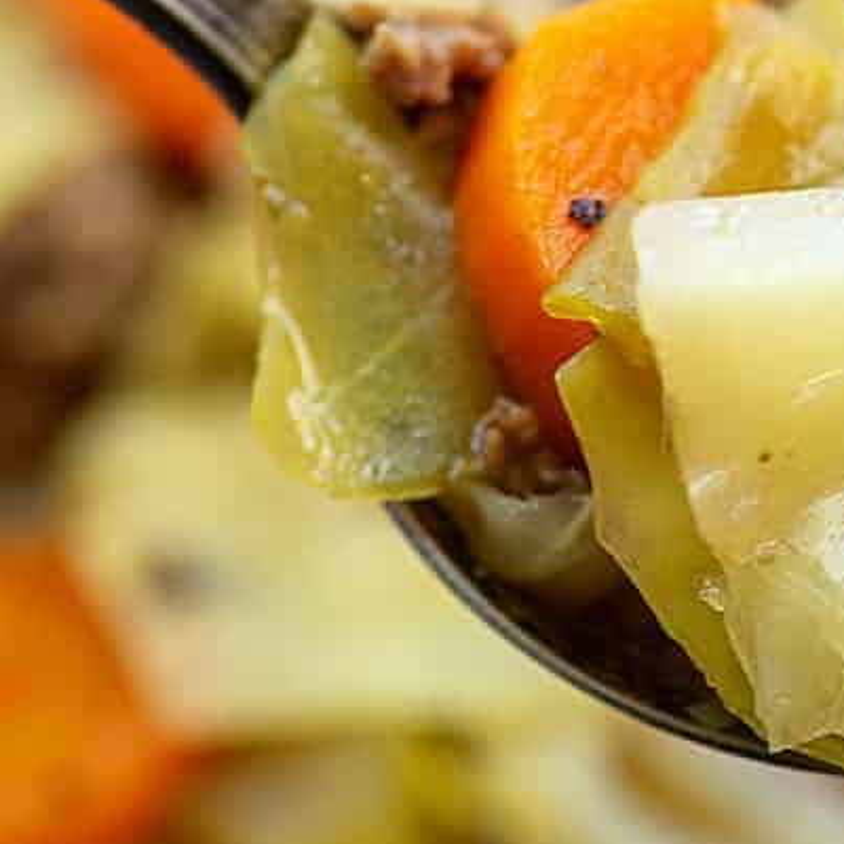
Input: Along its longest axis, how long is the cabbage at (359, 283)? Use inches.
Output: ~0.8 inches
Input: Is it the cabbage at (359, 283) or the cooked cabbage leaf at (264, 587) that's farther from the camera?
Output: the cooked cabbage leaf
